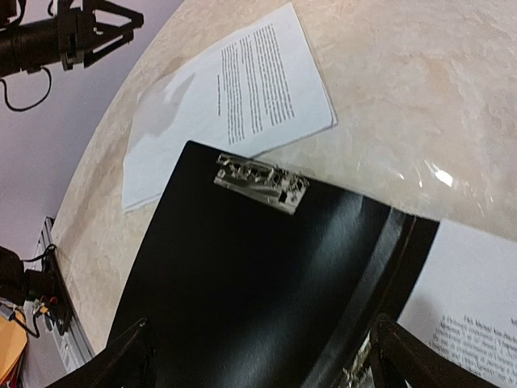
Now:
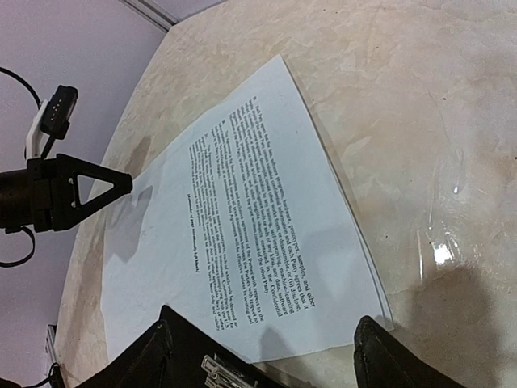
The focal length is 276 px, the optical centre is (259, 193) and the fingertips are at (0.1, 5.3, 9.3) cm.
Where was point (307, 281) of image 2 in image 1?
[291, 104]
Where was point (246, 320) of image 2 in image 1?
[251, 132]
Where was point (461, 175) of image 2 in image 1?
[378, 61]
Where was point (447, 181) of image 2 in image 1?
[370, 63]
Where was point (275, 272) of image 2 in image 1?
[273, 103]
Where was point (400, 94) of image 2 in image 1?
[355, 26]
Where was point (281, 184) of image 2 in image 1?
[282, 63]
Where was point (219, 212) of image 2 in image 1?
[240, 81]
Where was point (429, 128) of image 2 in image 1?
[366, 41]
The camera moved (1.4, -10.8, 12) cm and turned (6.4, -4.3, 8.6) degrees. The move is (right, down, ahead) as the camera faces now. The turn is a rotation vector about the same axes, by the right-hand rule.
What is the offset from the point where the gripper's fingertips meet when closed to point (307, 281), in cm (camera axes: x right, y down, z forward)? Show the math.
In image 1: (291, 104)
Lens distortion: small
Without the rotation = (291, 104) rotated by (-6.4, 4.3, -8.6) degrees = (300, 131)
Shift in y = 131 - 281 = -150 px
Pixels from centre = 131 - 193 = -62 px
Depth = (focal length * move down - pixels from centre * move ahead) / shift = (276 * (-10.8) - (-62) * 12) / (-150) = (-2980.8 - (-744)) / (-150) = -2236.8 / (-150) = 14.9 cm
Right of the camera: about 2.7 cm
Down from the camera: about 5.0 cm
Offset = (right, down, depth) - fingertips = (2.7, 5.0, 14.9) - (0.1, 5.3, 9.3) = (2.6, -0.3, 5.6) cm
Between the fingers? no
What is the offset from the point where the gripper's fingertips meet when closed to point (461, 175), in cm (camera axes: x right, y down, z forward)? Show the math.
In image 1: (378, 61)
Lens distortion: too large to triangulate
Estimated depth: about 10.9 cm
Right of the camera: about 9.8 cm
Down from the camera: about -0.8 cm
Offset = (right, down, depth) - fingertips = (9.8, -0.8, 10.9) - (0.1, 5.3, 9.3) = (9.7, -6.1, 1.6) cm
Between the fingers? no
